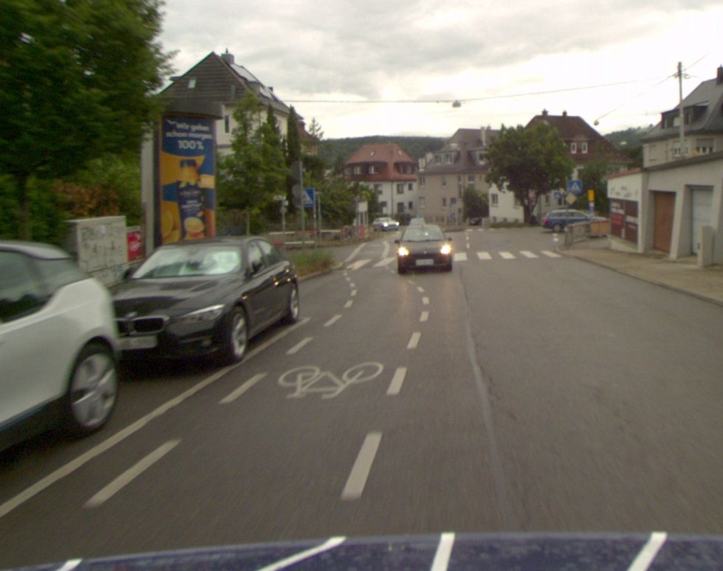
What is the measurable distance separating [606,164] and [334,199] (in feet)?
103

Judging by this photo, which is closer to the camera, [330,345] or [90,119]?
[90,119]

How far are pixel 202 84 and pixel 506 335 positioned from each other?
1614 inches

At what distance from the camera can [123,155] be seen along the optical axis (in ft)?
28.5

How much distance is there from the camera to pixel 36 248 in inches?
549

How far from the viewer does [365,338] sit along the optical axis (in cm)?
919

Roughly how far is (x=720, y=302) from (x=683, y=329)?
2.90 meters

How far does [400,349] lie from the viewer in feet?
26.8

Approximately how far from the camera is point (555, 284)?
14945mm

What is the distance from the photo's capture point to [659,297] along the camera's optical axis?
1196 centimetres

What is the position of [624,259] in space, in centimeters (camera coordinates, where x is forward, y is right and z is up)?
(2144, 966, 93)

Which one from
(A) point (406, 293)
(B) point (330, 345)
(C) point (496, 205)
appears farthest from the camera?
(C) point (496, 205)

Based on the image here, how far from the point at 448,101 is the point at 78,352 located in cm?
2528

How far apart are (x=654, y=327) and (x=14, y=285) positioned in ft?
26.1

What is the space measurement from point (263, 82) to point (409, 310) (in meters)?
44.5

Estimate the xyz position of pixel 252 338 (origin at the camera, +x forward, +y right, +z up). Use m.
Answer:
(8.16, -1.26, -0.63)

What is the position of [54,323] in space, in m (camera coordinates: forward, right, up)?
(5.04, -2.19, -0.25)

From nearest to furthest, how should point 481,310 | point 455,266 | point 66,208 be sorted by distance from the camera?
point 481,310 → point 66,208 → point 455,266

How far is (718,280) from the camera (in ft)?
45.2

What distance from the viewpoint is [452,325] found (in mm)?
9694

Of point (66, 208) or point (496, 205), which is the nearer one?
point (66, 208)

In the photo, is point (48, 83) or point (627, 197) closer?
point (48, 83)

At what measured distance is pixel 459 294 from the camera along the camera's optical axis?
13.4 metres
